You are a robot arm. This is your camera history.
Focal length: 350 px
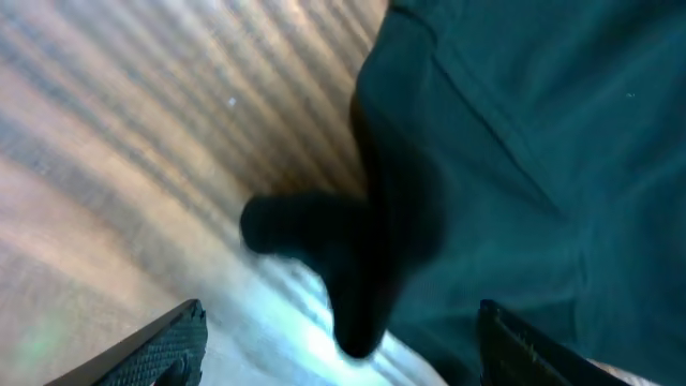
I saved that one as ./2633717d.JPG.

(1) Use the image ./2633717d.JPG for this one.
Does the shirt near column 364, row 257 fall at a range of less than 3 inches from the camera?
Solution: No
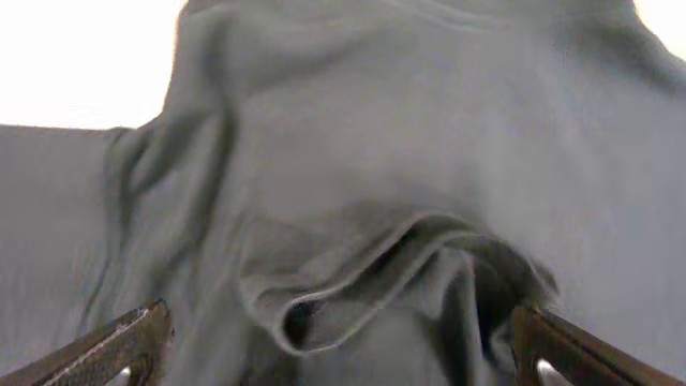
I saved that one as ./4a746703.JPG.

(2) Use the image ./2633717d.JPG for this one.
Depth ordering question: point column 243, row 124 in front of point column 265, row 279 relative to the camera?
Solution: Yes
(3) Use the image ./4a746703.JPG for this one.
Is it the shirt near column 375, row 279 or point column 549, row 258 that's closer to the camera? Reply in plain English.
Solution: Comparing the shirt near column 375, row 279 with point column 549, row 258, the nearer to the camera is the shirt near column 375, row 279.
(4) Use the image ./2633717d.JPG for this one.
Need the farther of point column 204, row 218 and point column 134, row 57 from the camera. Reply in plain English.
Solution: Depth comparison of point column 204, row 218 and point column 134, row 57: the farther is point column 204, row 218.
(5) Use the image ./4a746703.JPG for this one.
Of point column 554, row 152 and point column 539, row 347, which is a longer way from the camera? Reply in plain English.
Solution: Between point column 554, row 152 and point column 539, row 347, the more distant from the lens is point column 554, row 152.
